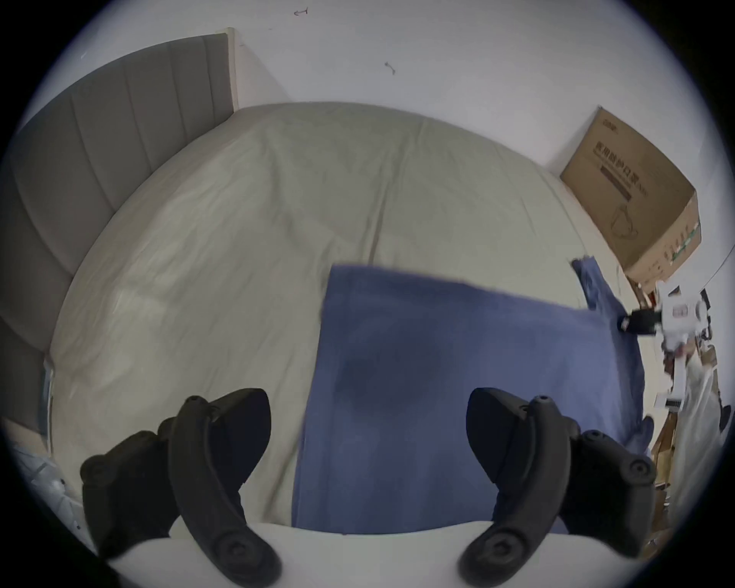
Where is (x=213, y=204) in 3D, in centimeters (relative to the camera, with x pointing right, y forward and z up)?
(-21.8, 24.0, 12.8)

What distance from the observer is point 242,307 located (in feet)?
0.579

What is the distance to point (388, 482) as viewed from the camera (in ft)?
0.404

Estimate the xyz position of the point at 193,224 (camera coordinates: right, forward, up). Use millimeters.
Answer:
(-231, 218, 93)

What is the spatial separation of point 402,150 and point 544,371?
1.477 feet

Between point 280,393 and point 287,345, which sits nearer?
point 280,393

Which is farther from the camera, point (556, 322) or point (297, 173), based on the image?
point (297, 173)

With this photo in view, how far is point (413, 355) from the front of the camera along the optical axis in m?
0.178

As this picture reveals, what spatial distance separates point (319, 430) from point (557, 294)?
0.356 m

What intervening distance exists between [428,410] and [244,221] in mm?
280

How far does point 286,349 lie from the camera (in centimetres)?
16.6

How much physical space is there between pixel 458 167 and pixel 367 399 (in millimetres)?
465

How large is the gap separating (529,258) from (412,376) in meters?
0.270

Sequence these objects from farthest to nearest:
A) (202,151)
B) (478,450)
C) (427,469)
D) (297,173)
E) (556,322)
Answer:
(202,151) > (297,173) > (556,322) > (427,469) > (478,450)

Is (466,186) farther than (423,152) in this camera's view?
No

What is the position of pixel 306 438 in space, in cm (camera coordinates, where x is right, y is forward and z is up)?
(-4.5, 13.3, -10.5)

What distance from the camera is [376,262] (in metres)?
0.222

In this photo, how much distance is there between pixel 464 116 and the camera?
1.965 feet

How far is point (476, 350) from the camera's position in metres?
0.189

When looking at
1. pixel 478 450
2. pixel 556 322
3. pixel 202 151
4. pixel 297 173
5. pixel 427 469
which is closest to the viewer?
pixel 478 450

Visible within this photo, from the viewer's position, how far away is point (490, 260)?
253 millimetres

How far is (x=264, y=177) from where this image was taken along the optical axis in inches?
11.00

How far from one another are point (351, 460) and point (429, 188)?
363 millimetres
